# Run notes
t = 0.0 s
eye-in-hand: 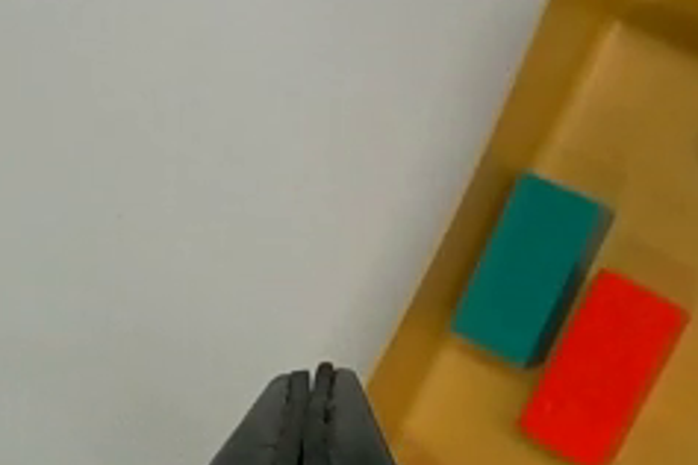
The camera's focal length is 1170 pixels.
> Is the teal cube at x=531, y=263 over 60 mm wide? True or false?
false
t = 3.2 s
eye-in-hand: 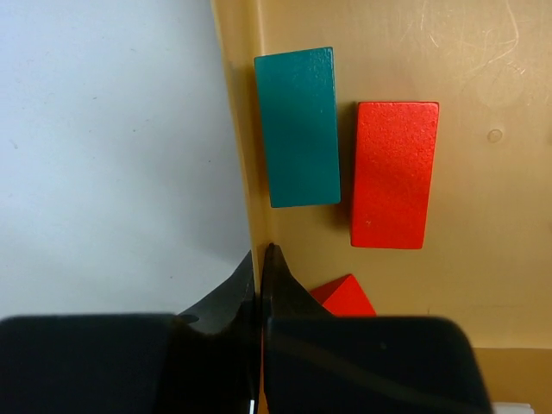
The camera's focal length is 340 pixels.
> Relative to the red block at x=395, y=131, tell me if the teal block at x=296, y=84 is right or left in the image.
left
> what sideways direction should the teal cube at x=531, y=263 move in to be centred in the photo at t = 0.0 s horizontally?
left
